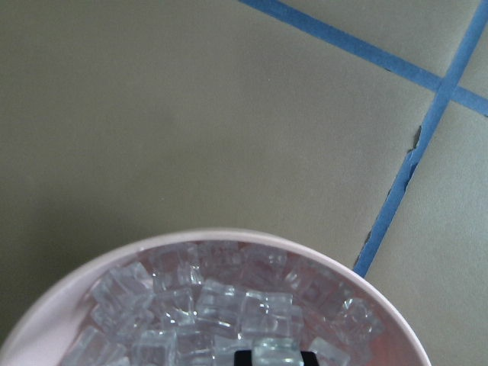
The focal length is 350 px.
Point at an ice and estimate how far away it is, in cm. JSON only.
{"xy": [270, 351], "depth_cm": 13.9}
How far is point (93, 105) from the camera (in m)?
0.229
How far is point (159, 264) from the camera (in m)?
0.192
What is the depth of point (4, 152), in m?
0.230
